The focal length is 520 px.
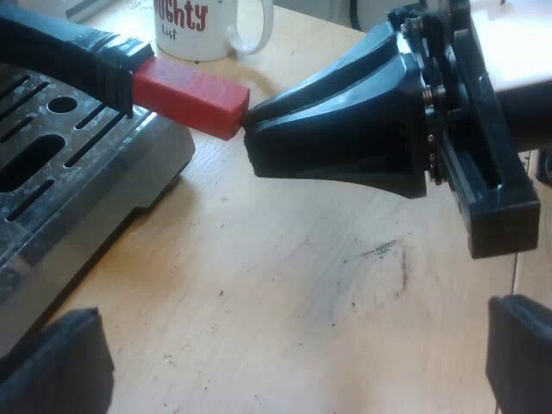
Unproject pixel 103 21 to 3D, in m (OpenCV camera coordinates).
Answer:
(-0.185, -0.204, 0.543)

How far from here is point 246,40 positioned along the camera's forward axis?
1.821 ft

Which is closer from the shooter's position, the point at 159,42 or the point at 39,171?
the point at 39,171

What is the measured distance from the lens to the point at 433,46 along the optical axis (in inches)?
7.58

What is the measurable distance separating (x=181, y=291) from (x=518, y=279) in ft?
0.757

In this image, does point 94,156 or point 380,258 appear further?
point 380,258

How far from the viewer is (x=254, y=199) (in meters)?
0.391

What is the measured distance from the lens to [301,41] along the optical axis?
1.853 feet

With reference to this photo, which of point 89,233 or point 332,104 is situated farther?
point 89,233

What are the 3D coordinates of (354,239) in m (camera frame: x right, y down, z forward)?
(0.051, 0.014, 0.375)

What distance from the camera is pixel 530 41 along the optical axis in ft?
0.578

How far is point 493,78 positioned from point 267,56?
15.48 inches

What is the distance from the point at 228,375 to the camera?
293mm

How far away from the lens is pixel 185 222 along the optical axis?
36.7 cm

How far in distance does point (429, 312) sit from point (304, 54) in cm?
32.1

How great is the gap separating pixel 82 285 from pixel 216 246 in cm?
8.7

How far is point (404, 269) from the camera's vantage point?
361 mm
